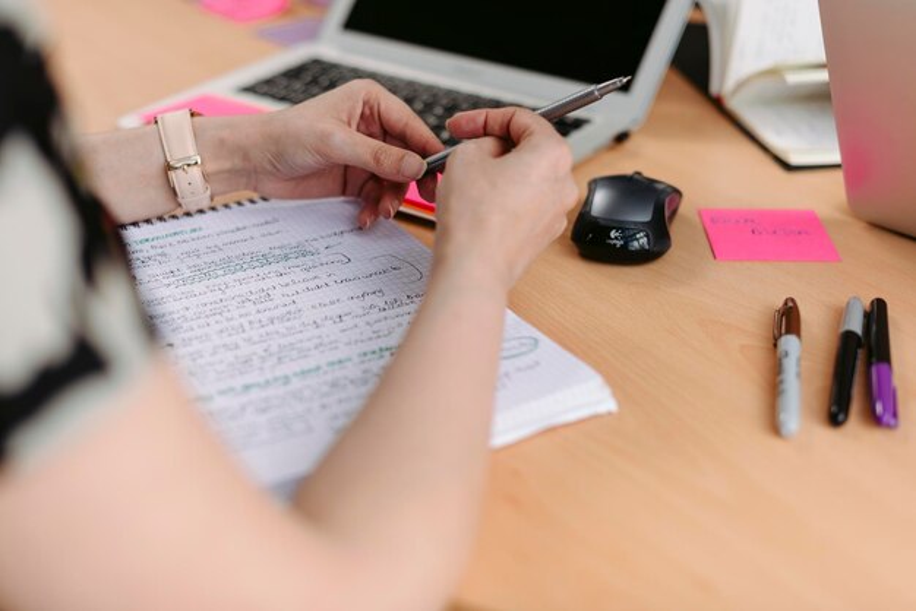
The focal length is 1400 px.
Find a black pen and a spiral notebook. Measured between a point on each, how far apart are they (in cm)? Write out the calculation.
Black pen: pixel (547, 113), depth ≈ 81.7 cm
Spiral notebook: pixel (315, 326), depth ≈ 74.5 cm
Offset across the image ≈ 17.8 cm
Depth offset = 81.7 - 74.5 = 7.2 cm
Straight-line distance = √(offset across the image² + depth offset²) = √(17.8² + 7.2²) = 19.2 cm
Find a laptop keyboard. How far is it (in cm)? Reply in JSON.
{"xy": [404, 89], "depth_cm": 105.3}
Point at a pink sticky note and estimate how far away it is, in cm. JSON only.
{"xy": [767, 236], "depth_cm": 86.8}
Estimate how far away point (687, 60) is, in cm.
116.8
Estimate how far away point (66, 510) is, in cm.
52.4
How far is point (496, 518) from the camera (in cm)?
65.4
